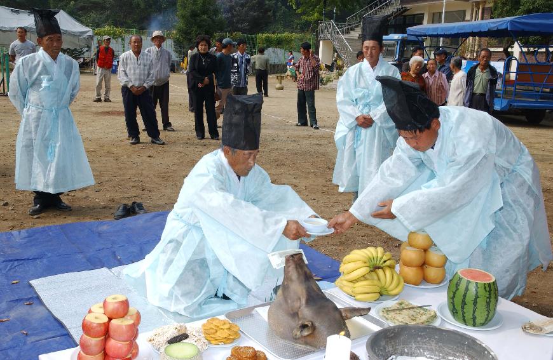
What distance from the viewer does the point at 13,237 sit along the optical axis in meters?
5.20

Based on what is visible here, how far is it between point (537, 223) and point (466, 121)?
2.88ft

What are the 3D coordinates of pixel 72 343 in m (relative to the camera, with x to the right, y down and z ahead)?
(-1.29, 1.03, 3.45)

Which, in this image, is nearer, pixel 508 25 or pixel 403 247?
pixel 403 247

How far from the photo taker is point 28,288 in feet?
13.6

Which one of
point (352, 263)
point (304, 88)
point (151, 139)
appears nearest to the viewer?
point (352, 263)

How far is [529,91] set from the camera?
1498 centimetres

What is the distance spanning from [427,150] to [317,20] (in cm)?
4571

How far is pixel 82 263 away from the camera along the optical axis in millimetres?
4699

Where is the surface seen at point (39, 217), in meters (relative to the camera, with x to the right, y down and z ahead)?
(-2.66, 0.42, 6.15)

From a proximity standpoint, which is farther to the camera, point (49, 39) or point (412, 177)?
point (49, 39)

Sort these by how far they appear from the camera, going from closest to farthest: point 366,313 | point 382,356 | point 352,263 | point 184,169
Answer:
1. point 382,356
2. point 366,313
3. point 352,263
4. point 184,169

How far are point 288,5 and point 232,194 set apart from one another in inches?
2601

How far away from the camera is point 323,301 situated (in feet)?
7.63

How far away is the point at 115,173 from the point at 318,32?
3407 cm

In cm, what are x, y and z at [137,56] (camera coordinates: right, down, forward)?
(-252, -225, 994)

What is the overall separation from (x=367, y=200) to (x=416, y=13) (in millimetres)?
35533

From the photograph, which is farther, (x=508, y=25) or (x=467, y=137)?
(x=508, y=25)

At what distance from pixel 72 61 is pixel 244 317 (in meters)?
4.71

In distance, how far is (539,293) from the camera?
4.63 meters

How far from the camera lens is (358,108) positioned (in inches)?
247

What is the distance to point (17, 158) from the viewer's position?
603cm

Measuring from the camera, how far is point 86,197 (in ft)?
23.1
